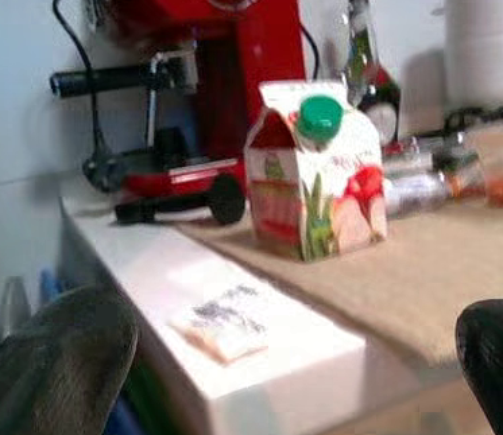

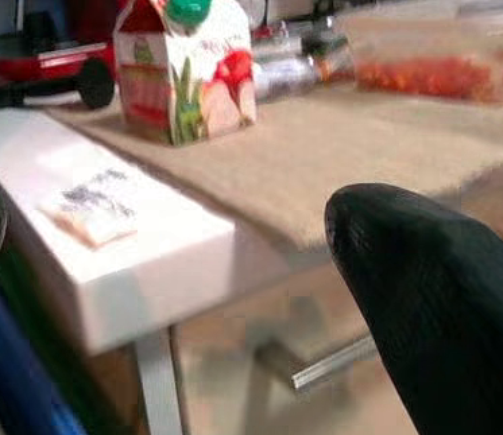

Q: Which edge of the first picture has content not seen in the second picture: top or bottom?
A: Top.
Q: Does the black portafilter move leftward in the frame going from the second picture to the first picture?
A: No.
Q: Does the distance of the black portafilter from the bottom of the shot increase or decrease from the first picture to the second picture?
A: Increase.
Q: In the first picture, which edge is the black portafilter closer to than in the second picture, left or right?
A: Right.
